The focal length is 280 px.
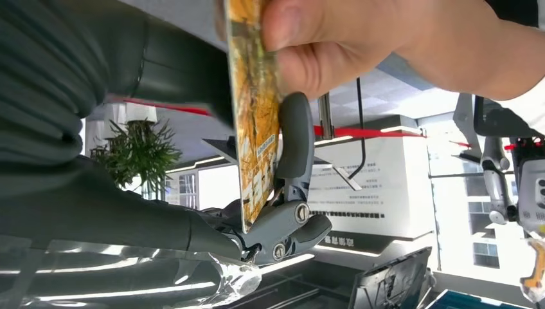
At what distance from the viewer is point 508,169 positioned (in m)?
1.444

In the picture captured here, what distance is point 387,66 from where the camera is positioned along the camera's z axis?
9.580ft

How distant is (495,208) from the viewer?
1.419 meters

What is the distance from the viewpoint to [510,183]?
1.425m

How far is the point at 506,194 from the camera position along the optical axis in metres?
1.402
